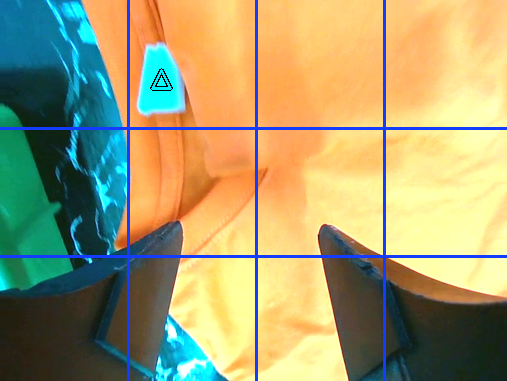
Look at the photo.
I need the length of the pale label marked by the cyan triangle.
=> approx. 2.8cm
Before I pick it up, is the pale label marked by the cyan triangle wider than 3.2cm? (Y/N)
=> N
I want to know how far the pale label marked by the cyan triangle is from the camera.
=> approx. 13.0cm
